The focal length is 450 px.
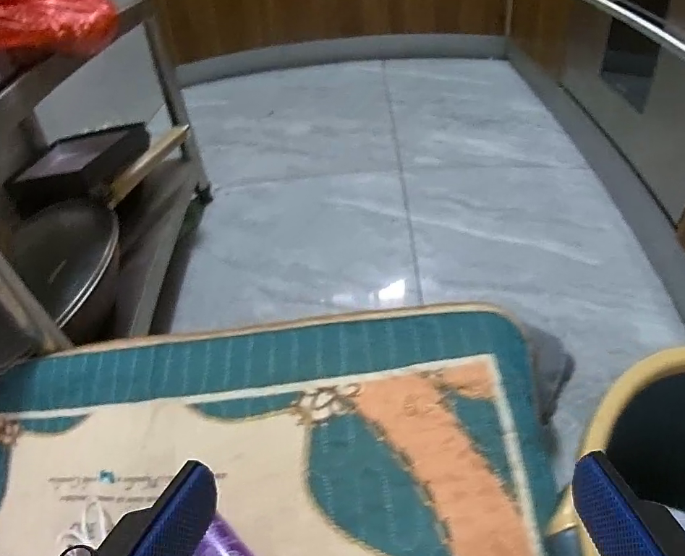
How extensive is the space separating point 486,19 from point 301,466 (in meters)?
1.529

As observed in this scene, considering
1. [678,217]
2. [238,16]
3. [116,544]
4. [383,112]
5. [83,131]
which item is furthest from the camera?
[238,16]

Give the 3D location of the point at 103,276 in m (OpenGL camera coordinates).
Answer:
(-0.288, 0.010, -0.481)

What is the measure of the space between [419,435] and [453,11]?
1460 mm

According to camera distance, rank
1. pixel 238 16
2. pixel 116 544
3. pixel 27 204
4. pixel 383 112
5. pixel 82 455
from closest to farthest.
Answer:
pixel 116 544 < pixel 82 455 < pixel 27 204 < pixel 383 112 < pixel 238 16

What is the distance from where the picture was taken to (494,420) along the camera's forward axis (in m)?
0.284

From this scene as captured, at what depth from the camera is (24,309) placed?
34.4cm

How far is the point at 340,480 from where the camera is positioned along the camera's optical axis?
0.276m

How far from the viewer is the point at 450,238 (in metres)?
0.766

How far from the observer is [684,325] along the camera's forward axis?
0.571 meters

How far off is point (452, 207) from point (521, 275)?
8.08 inches

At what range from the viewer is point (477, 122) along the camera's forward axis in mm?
1061

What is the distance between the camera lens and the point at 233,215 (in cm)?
87.9

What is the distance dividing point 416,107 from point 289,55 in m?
0.573

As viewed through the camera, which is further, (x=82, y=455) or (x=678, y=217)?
(x=678, y=217)

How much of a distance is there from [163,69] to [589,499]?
0.854m

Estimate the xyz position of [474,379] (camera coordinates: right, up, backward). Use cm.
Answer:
(9.5, -7.3, -30.8)

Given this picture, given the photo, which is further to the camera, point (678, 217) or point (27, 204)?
point (27, 204)

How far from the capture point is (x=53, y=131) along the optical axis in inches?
32.00

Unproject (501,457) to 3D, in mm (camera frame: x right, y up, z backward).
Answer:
(105, -118, -266)

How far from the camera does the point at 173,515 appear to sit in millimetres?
82

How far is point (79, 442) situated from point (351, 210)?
642 millimetres
